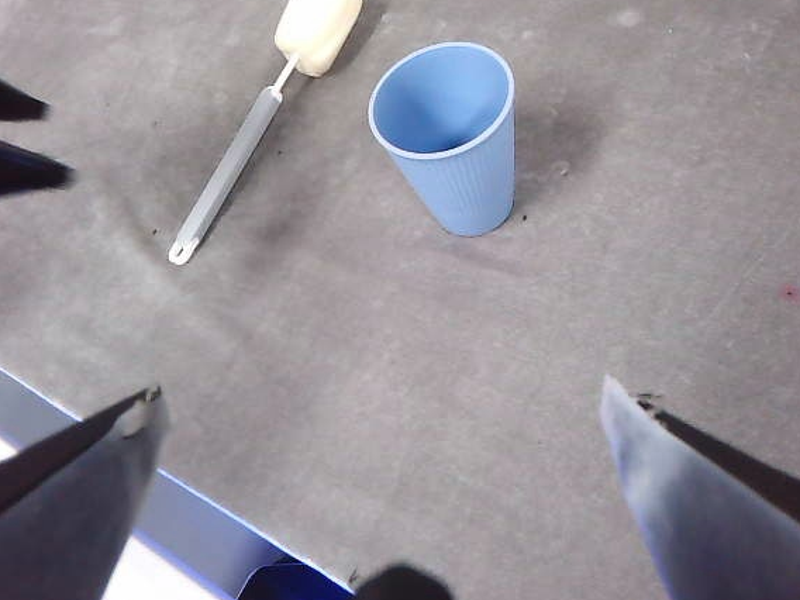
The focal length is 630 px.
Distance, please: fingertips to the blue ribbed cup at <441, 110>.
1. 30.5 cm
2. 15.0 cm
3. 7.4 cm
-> 1.
